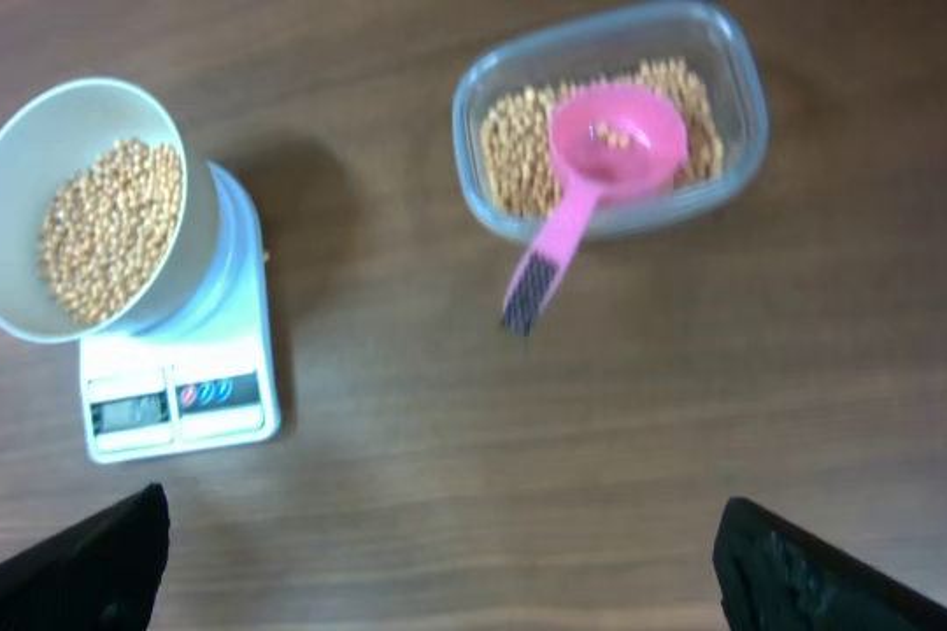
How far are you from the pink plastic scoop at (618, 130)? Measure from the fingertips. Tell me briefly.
Close to 29.9cm.
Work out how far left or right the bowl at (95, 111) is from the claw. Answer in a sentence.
My estimate is 23.5cm left.
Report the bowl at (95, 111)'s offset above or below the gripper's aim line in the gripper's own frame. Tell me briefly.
3.9cm up in the tool frame.
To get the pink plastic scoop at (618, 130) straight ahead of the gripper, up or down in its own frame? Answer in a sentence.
It's up.
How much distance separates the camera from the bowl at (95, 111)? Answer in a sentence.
The camera is 37.7cm from the bowl at (95, 111).
